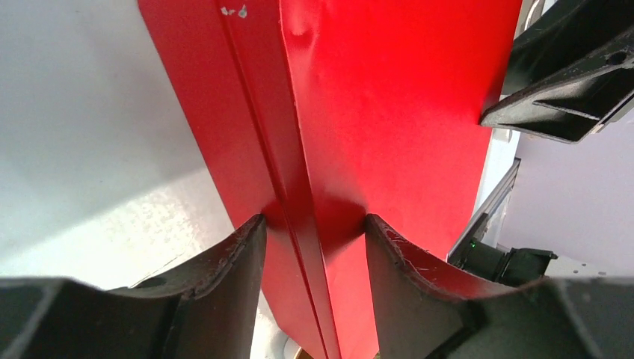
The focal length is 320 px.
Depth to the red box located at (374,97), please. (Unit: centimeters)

I'd say 12.3 cm.

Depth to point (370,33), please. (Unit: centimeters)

I'd say 10.8 cm.

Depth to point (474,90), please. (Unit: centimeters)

I'd say 20.0 cm.

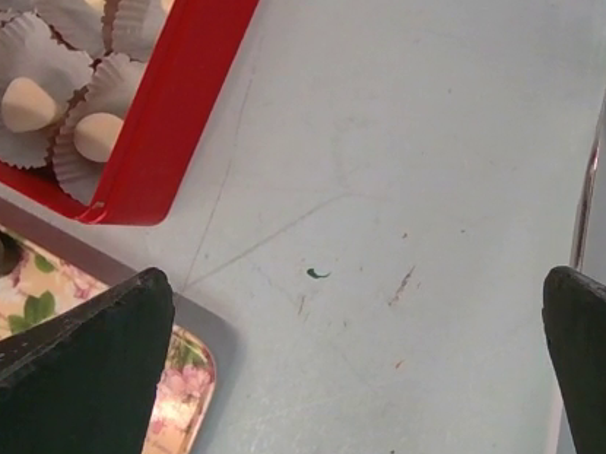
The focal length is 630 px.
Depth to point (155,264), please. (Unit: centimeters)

I'd say 36.6 cm.

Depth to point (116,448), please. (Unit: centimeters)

I'd say 12.1 cm.

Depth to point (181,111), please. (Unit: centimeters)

I'd say 32.9 cm.

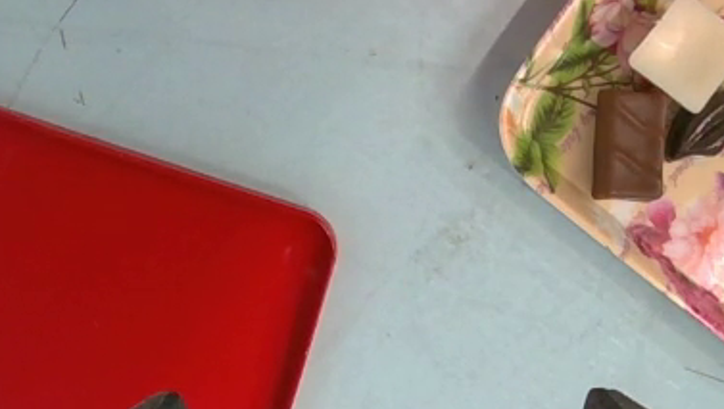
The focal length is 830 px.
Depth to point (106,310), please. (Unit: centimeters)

I'd say 28.6 cm.

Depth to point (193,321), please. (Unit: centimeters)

I'd say 28.5 cm.

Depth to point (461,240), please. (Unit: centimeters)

I'd say 28.1 cm.

